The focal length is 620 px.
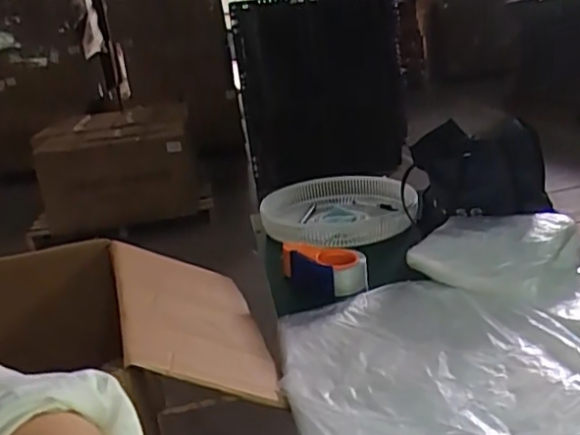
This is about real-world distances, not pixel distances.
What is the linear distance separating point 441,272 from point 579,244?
254 millimetres

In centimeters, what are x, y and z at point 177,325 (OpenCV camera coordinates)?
(-15.8, 15.2, 89.6)

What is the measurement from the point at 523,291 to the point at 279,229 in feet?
1.804

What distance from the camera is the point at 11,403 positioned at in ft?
0.888

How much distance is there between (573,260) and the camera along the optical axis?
1049 mm

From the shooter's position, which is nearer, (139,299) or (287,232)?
(139,299)

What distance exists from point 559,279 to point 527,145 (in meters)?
0.295

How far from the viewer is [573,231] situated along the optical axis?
3.417 ft

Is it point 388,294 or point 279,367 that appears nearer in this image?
point 279,367

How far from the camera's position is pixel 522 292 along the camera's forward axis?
0.978 meters

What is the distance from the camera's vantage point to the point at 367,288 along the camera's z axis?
1.093 metres

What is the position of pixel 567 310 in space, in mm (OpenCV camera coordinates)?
(414, 139, 903)

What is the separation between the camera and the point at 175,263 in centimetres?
116.7

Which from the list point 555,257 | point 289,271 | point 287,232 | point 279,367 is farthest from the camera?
point 287,232

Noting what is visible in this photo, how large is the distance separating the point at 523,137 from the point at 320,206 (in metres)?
0.509

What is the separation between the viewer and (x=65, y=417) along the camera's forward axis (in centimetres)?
28.4

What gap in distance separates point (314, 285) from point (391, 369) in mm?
329

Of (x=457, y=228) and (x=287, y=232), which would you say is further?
(x=287, y=232)

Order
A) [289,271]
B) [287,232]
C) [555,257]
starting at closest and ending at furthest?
1. [555,257]
2. [289,271]
3. [287,232]

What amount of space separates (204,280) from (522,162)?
659 millimetres

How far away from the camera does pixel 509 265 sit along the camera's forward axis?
1.002 metres

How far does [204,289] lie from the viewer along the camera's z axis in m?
1.097

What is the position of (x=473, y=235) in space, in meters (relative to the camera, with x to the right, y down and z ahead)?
(0.321, 0.031, 1.069)
